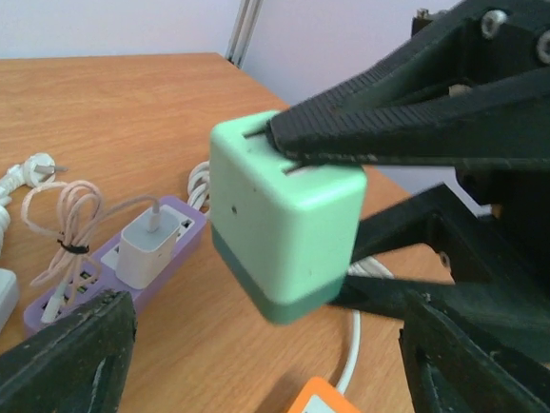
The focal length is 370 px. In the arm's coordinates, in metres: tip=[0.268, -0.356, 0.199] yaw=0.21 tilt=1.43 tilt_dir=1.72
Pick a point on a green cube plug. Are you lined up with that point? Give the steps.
Green cube plug: pixel (286, 219)
Going straight down, the gripper lands at: (266, 313)
Offset right in the image ≈ -0.007 m (measured in the arm's xy plane; from this camera angle, the point appears right of the landing spot)
Offset up in the image ≈ 0.000 m
Image right, in the arm's axes = (cos(yaw), sin(yaw)) = (cos(0.21), sin(0.21)) = (0.978, 0.208)
Image up, in the arm's axes = (-sin(yaw), cos(yaw)) = (-0.208, 0.978)
Move = offset right * image right + offset up * image up = -0.007 * (0.978, 0.208) + 0.000 * (-0.208, 0.978) = (-0.007, -0.001) m
Goal = tip + move = (0.268, -0.356) + (-0.007, -0.001) = (0.261, -0.357) m
Length of the move = sqrt((-0.007)^2 + (-0.001)^2) = 0.007 m
Lined up (within 0.02 m)? 0.007 < 0.02, so yes
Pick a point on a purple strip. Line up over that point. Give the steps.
Purple strip: pixel (106, 269)
Going straight down, the gripper lands at: (266, 313)
Offset right in the image ≈ -0.069 m
Offset up in the image ≈ 0.123 m
Image right, in the arm's axes = (cos(yaw), sin(yaw)) = (cos(0.21), sin(0.21)) = (0.978, 0.208)
Image up, in the arm's axes = (-sin(yaw), cos(yaw)) = (-0.208, 0.978)
Move = offset right * image right + offset up * image up = -0.069 * (0.978, 0.208) + 0.123 * (-0.208, 0.978) = (-0.093, 0.106) m
Goal = tip + move = (0.268, -0.356) + (-0.093, 0.106) = (0.175, -0.250) m
Length of the move = sqrt((-0.093)^2 + 0.106^2) = 0.141 m
Lined up already (within 0.02 m)? 0.141 >= 0.02, so no
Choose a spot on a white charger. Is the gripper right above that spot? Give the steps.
White charger: pixel (148, 247)
Going straight down, the gripper lands at: (266, 313)
Offset right in the image ≈ -0.043 m
Offset up in the image ≈ 0.114 m
Image right, in the arm's axes = (cos(yaw), sin(yaw)) = (cos(0.21), sin(0.21)) = (0.978, 0.208)
Image up, in the arm's axes = (-sin(yaw), cos(yaw)) = (-0.208, 0.978)
Move = offset right * image right + offset up * image up = -0.043 * (0.978, 0.208) + 0.114 * (-0.208, 0.978) = (-0.066, 0.103) m
Goal = tip + move = (0.268, -0.356) + (-0.066, 0.103) = (0.202, -0.253) m
Length of the move = sqrt((-0.066)^2 + 0.103^2) = 0.122 m
Lined up (within 0.02 m)? 0.122 >= 0.02, so no
